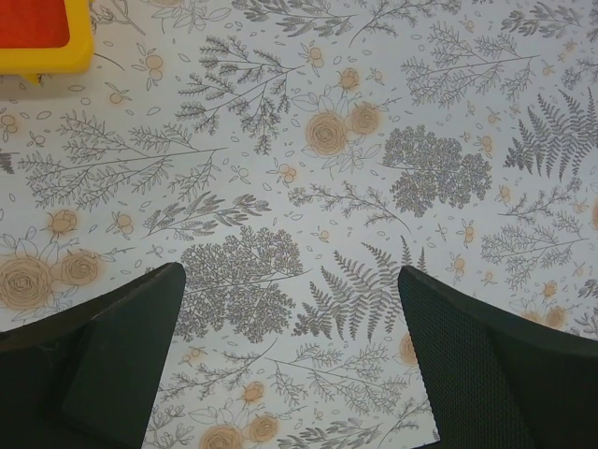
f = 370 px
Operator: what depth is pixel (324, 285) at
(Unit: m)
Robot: 0.350 meters
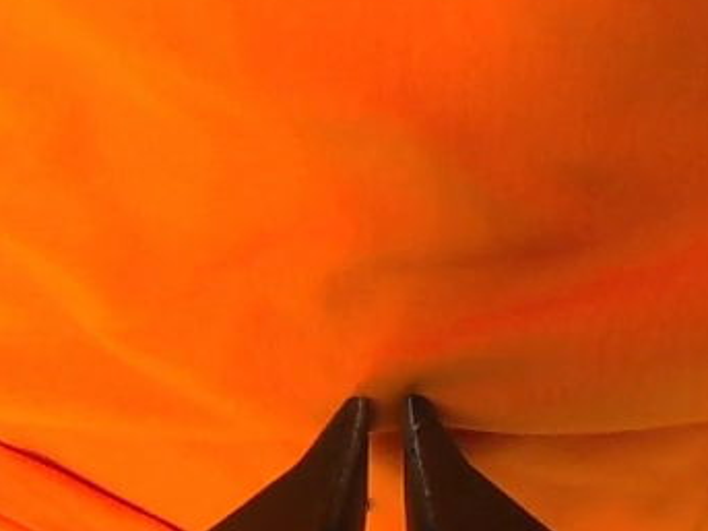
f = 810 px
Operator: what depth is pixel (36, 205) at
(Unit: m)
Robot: 0.159 meters
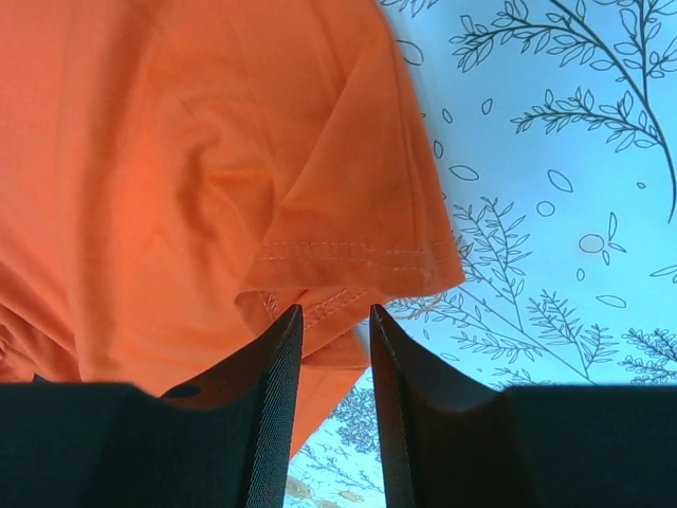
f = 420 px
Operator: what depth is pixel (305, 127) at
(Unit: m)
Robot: 0.154 meters
